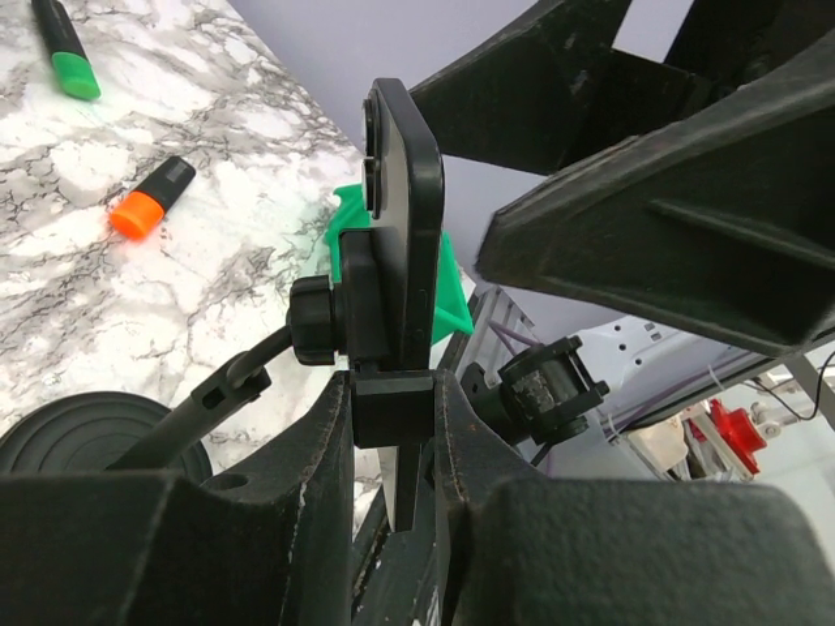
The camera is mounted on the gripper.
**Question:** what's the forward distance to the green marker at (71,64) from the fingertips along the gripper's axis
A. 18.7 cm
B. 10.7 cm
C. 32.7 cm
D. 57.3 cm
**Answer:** C

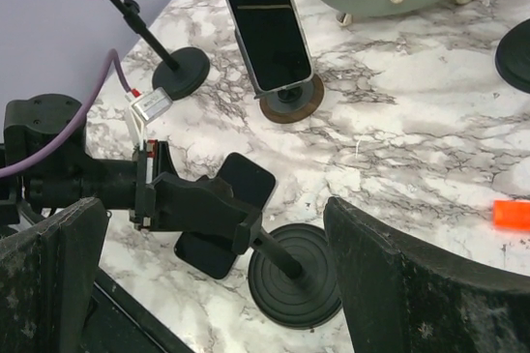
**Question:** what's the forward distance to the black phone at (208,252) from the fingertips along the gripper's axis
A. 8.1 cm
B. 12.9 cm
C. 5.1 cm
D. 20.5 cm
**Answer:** B

